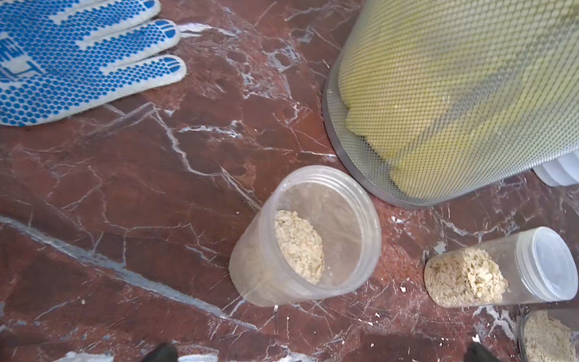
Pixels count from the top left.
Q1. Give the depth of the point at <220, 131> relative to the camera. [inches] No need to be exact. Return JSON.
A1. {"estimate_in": 11}

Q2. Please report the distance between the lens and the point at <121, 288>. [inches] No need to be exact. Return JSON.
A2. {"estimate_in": 8}

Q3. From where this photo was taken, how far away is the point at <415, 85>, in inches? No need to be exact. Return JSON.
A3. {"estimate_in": 8}

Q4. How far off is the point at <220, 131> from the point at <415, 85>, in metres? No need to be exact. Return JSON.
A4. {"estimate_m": 0.18}

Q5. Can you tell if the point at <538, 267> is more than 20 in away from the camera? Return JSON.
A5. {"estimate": false}

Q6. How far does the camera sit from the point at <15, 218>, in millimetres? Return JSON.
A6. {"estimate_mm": 210}

